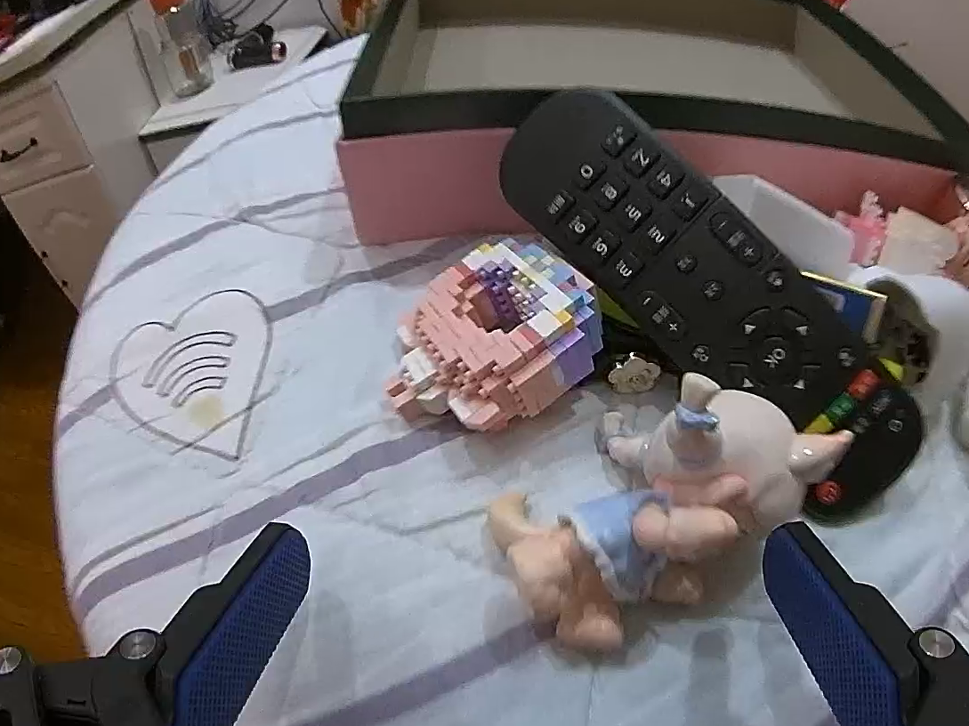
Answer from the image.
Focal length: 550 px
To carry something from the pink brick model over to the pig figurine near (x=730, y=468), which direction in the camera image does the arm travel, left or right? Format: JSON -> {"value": "right"}
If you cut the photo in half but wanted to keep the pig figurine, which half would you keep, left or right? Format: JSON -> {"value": "right"}
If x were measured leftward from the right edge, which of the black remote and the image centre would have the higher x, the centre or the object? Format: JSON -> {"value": "the centre"}
